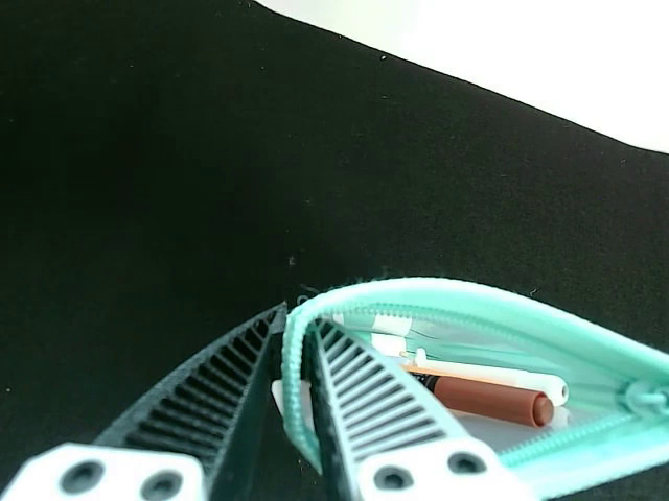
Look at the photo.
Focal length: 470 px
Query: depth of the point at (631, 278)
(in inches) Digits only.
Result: 13.5
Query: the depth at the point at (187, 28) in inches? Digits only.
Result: 11.9
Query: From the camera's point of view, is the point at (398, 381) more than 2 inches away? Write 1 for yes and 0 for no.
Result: 1
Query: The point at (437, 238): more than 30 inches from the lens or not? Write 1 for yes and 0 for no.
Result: 0
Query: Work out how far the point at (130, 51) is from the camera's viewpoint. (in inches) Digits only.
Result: 11.4
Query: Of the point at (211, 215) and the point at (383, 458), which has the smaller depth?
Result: point at (383, 458)
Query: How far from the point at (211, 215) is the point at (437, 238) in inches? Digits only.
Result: 5.7
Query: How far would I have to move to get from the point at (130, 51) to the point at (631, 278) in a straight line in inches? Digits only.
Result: 14.6
